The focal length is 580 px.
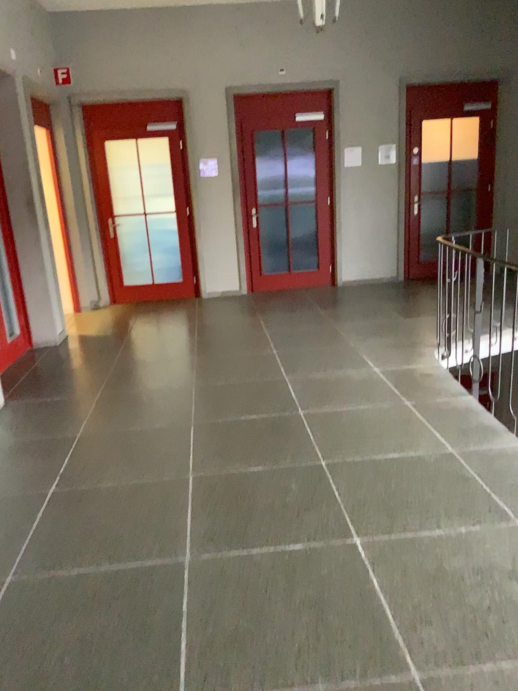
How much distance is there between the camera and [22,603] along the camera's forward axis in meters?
2.10

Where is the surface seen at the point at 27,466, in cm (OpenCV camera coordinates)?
(-126, 66, 316)

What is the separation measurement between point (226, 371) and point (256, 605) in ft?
8.48

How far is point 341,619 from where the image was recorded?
76.6 inches

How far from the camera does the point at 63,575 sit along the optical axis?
7.32 feet

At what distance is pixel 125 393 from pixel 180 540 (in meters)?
1.92

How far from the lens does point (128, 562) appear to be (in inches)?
90.5

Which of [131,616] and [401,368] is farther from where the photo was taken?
[401,368]

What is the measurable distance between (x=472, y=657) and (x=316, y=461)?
1353mm

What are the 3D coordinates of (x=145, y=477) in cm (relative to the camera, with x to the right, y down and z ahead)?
(-58, 68, 296)

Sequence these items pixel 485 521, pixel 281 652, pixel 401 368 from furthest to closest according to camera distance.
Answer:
pixel 401 368 > pixel 485 521 > pixel 281 652

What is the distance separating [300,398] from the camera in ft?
12.7

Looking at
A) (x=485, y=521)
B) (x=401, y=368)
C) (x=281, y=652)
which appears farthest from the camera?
(x=401, y=368)

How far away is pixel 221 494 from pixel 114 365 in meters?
2.34

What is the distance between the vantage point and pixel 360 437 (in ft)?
10.8

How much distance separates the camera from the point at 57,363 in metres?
4.96

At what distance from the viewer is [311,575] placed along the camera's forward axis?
2.16m

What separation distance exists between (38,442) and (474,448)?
250cm

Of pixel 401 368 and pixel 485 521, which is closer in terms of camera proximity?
pixel 485 521

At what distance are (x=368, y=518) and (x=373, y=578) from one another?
396 mm

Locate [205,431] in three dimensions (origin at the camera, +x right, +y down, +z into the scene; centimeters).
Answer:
(-32, 51, 346)

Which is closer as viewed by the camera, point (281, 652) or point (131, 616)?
point (281, 652)

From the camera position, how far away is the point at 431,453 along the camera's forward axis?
10.0 feet
